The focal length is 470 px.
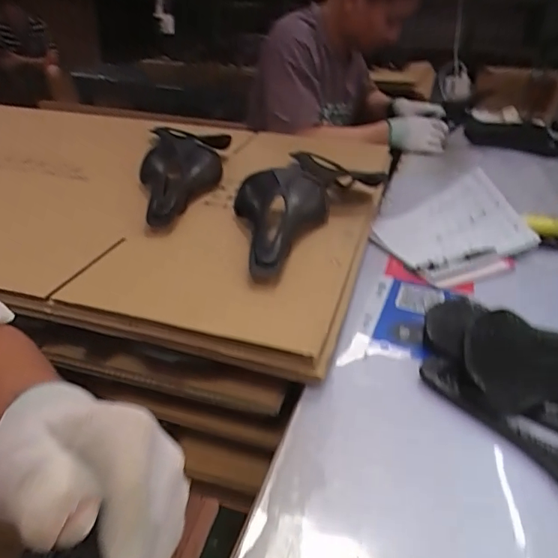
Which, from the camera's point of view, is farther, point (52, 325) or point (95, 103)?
point (95, 103)

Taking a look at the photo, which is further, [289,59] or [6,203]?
[289,59]

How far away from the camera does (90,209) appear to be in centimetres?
80.0

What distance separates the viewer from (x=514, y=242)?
2.298 feet

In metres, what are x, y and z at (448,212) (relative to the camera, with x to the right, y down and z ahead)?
(0.268, -0.105, 0.741)

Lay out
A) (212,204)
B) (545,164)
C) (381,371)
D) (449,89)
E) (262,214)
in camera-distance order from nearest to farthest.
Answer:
(381,371), (262,214), (212,204), (545,164), (449,89)

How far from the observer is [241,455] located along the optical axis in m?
0.58

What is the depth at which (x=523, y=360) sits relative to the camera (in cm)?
46.6

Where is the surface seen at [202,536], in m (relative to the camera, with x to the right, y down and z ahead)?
(-0.179, 0.601, 1.092)

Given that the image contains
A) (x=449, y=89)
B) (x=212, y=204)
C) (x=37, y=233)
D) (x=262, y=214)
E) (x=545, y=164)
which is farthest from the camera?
(x=449, y=89)

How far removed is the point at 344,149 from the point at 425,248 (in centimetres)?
40.8

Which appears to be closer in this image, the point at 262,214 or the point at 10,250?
the point at 262,214

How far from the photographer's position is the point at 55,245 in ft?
2.70

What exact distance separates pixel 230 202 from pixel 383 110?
714mm

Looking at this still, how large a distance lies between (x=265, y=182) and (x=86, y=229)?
0.34 m

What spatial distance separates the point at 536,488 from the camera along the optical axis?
0.37m

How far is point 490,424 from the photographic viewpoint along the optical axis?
0.43 m

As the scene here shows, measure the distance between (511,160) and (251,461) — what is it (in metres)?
0.97

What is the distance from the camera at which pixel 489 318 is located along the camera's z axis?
1.603 feet

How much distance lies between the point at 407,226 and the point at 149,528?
2.201 feet

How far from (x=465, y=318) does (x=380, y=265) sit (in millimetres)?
189

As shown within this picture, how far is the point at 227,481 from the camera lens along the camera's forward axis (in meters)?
0.58

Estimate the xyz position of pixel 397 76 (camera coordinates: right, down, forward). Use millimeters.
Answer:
(424, -725, 1681)
